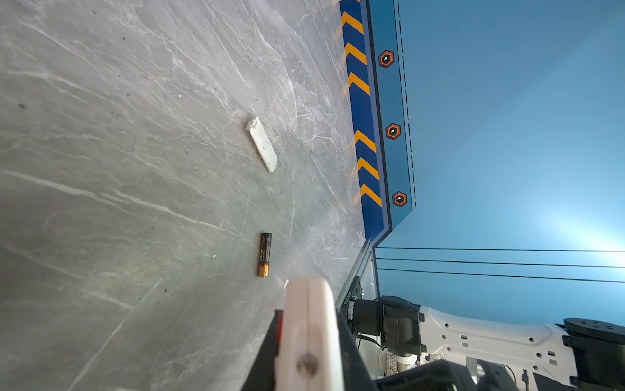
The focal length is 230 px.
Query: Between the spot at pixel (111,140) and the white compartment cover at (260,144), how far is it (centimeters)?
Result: 13.5 centimeters.
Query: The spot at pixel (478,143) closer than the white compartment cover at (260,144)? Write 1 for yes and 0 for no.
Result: 0
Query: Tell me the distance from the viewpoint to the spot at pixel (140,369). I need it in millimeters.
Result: 142 millimeters.
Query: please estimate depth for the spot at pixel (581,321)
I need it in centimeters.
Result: 34.7 centimeters.
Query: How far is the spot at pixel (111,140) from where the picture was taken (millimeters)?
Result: 133 millimeters.
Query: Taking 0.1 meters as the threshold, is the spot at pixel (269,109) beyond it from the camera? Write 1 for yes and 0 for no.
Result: 1
